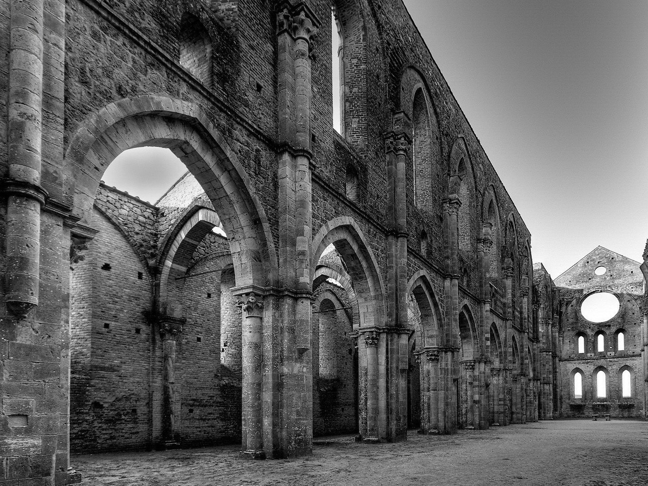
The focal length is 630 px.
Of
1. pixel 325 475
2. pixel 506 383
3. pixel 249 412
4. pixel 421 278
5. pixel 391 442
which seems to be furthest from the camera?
pixel 506 383

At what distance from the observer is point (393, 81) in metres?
19.2

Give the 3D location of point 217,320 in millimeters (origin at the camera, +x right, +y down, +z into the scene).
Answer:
(-3032, 2197, 18189)

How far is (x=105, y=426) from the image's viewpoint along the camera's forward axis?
47.5 feet

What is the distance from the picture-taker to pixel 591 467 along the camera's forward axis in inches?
421

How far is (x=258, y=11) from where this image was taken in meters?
12.7

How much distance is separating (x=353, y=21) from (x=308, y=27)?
4.46 m

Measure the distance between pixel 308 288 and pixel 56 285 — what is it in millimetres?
6015

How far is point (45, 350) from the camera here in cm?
705

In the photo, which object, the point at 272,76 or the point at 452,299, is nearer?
the point at 272,76

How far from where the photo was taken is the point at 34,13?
7.29 metres

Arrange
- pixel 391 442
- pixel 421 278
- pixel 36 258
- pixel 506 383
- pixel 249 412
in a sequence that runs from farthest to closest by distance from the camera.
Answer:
pixel 506 383, pixel 421 278, pixel 391 442, pixel 249 412, pixel 36 258

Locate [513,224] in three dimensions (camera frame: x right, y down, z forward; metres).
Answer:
(11.35, -1.09, 37.35)

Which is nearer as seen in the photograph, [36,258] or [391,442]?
[36,258]

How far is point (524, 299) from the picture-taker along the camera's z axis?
1521 inches

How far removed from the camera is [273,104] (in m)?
12.9

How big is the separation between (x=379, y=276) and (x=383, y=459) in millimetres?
5789

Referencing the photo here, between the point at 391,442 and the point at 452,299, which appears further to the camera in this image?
the point at 452,299

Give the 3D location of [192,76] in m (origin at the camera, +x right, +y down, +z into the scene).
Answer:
(-2.10, -2.66, 10.25)

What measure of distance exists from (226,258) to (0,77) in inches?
447

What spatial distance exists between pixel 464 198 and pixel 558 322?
27.4 m

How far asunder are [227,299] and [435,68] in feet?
38.6

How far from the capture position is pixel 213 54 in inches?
441
